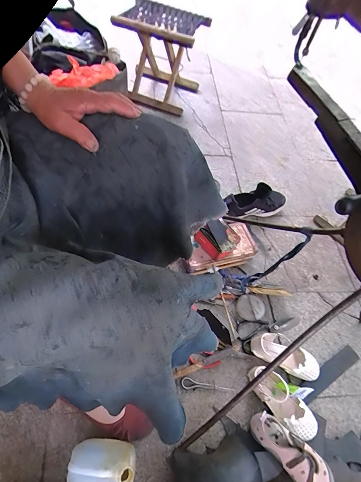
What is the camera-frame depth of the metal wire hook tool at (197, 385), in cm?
66.4
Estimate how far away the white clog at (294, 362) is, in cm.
69.1
